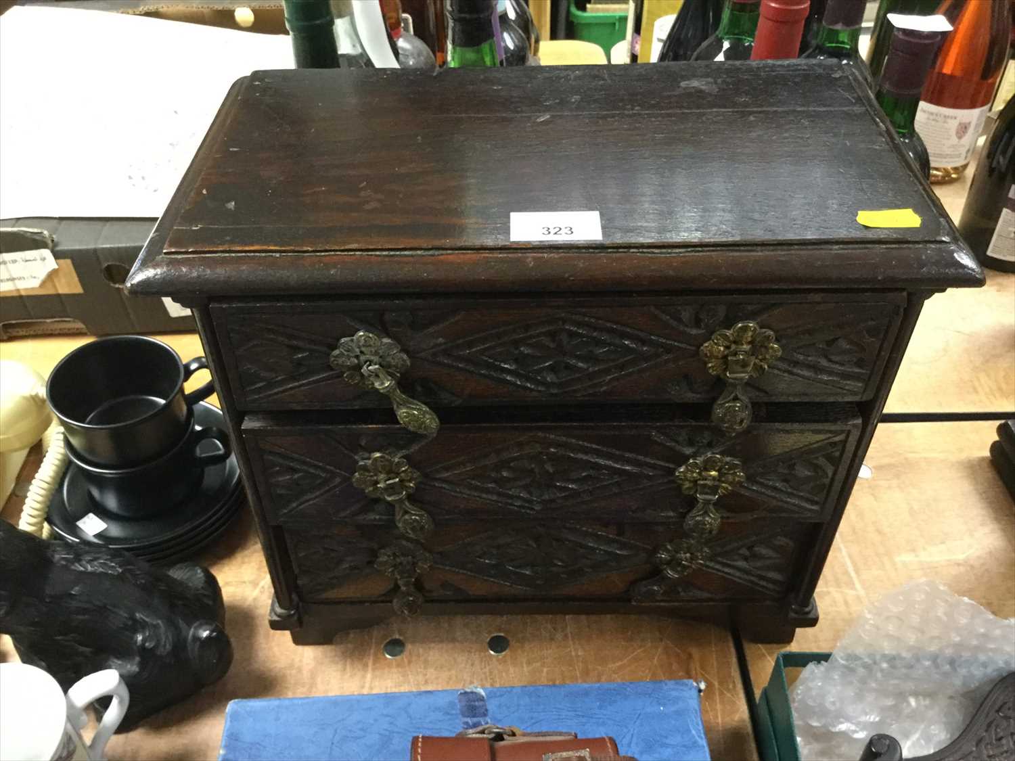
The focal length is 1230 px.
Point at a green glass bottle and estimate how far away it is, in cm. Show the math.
Position in the image: (907, 87)
Endpoints: (909, 30), (923, 176)
Apparent size = sqrt((923 - 909)^2 + (176 - 30)^2) = 147 px
True size: about 9.7 cm
Distance = focal length * true size / apparent size = 1230 * 9.7 / 147 = 81.2 cm
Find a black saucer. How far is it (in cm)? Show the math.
Position in the image: (155, 527)
Endpoints: (54, 529), (241, 493)
Apparent size = sqrt((241 - 54)^2 + (529 - 493)^2) = 190 px
True size: about 13.3 cm
Distance = focal length * true size / apparent size = 1230 * 13.3 / 190 = 86.1 cm
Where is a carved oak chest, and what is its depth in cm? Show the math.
Position in the image: (554, 335)
Endpoints: (128, 286), (980, 280)
Apparent size = sqrt((980 - 128)^2 + (286 - 280)^2) = 852 px
True size: about 48.2 cm
Distance = focal length * true size / apparent size = 1230 * 48.2 / 852 = 69.6 cm
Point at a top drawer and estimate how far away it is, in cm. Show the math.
Position in the image: (551, 348)
Endpoints: (227, 353), (891, 338)
Apparent size = sqrt((891 - 227)^2 + (353 - 338)^2) = 664 px
True size: about 36.0 cm
Distance = focal length * true size / apparent size = 1230 * 36.0 / 664 = 66.7 cm
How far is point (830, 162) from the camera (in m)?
0.686
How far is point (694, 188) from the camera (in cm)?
67.1
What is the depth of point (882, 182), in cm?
66.8
